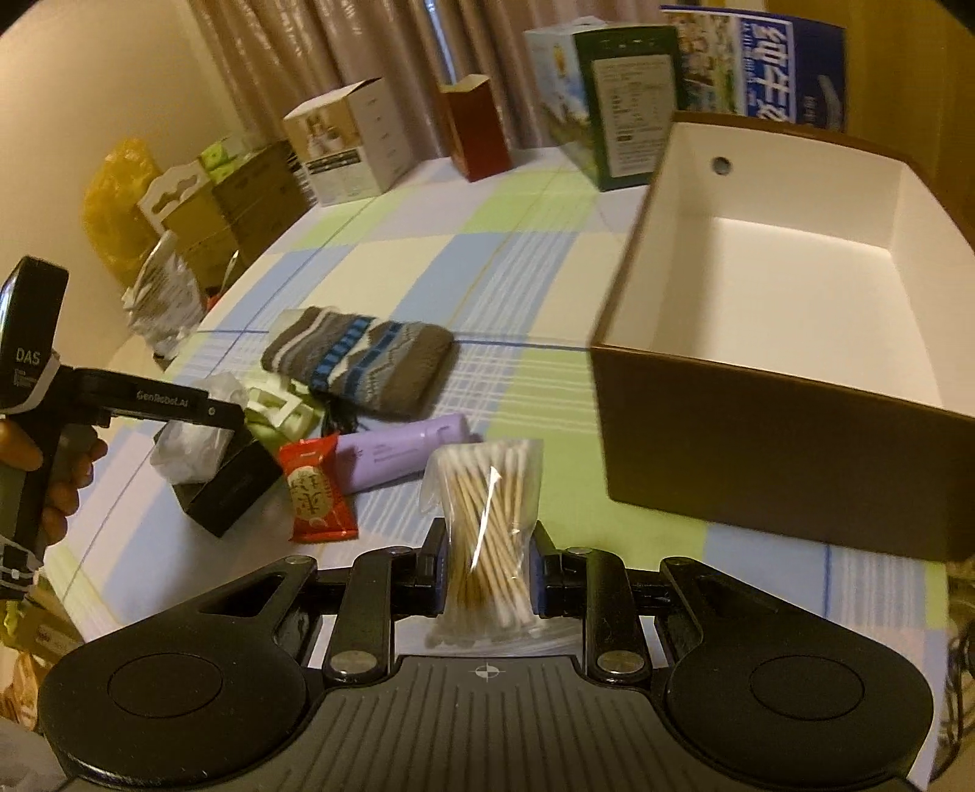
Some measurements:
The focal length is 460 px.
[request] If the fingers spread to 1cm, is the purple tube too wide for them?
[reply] yes
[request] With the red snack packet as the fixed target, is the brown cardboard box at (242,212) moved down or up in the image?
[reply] down
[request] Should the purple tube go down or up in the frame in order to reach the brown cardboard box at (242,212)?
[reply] up
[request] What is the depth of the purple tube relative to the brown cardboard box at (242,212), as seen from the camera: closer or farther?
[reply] closer
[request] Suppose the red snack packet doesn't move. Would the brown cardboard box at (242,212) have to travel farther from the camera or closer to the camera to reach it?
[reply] closer
